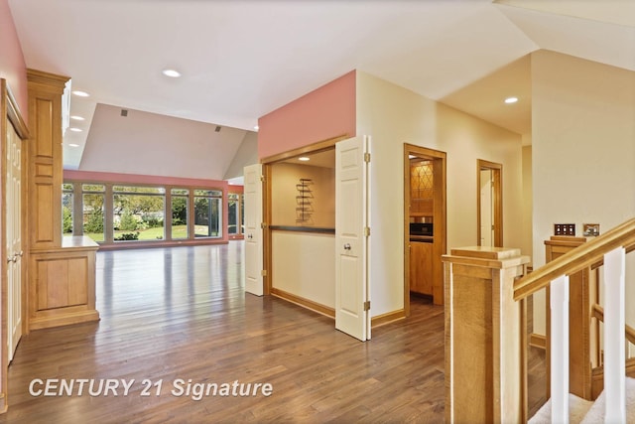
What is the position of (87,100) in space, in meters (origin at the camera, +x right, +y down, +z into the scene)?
(-3.26, -1.58, 4.77)

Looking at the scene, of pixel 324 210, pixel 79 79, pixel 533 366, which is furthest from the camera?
pixel 324 210

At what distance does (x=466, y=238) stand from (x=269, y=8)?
13.1 ft

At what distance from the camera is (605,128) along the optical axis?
2768mm

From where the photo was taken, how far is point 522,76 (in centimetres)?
369

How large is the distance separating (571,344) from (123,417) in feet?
8.51

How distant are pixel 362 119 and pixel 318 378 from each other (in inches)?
99.7

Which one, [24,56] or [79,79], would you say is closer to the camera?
[24,56]

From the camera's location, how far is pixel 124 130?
1010cm

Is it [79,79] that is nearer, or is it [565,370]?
[565,370]

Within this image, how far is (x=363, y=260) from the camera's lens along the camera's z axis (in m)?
3.35

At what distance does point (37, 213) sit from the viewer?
365cm

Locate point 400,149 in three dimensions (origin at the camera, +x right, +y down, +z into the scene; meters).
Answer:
(0.99, -0.74, 3.99)

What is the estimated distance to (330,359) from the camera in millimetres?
2859

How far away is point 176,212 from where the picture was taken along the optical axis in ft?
44.2

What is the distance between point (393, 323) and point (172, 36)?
11.9 feet

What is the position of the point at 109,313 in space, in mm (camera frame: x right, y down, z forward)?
(-2597, 1264, 4195)

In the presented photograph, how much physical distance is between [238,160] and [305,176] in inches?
261

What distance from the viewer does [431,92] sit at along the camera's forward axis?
4.17 metres

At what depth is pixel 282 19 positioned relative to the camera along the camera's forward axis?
266 centimetres

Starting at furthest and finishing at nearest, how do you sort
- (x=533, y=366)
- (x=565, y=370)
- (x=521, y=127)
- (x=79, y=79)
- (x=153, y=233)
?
(x=153, y=233) → (x=521, y=127) → (x=79, y=79) → (x=533, y=366) → (x=565, y=370)

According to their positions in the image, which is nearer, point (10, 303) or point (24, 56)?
point (10, 303)

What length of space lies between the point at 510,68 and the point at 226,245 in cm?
1155
